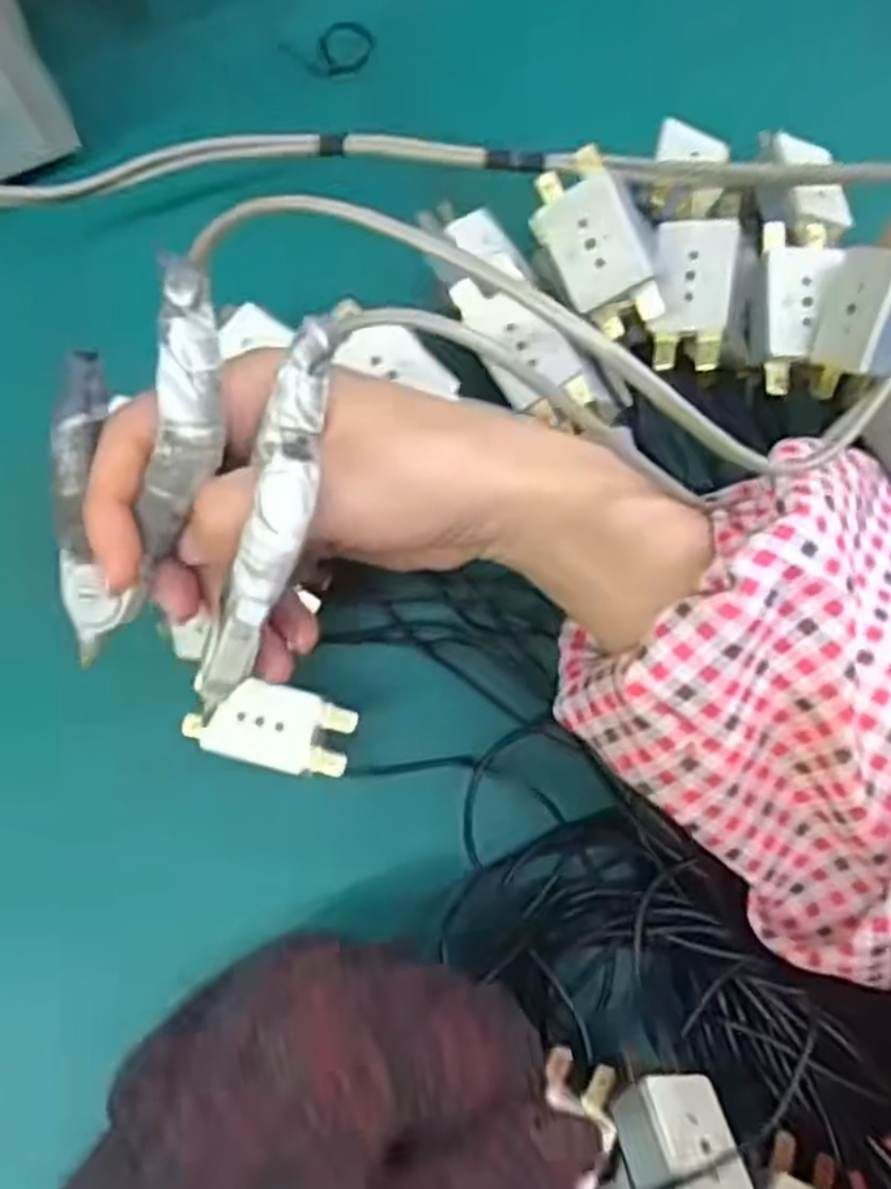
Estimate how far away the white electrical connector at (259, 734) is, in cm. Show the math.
Edges: (185, 716), (346, 759)
Physical size ≈ 5.7 cm
Apparent size = √((346 − 185)² + (759 − 716)²) = 167 px
Focal length ≈ 950 px
Depth = focal length × physical size ÷ apparent size = 950 × 5.7 ÷ 167 = 32.4 cm
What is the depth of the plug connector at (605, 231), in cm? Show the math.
Edges: (571, 155), (663, 313)
Physical size ≈ 6.1 cm
Apparent size = √((663 − 571)² + (313 − 155)²) = 183 px
Depth = focal length × physical size ÷ apparent size = 950 × 6.1 ÷ 183 = 31.7 cm
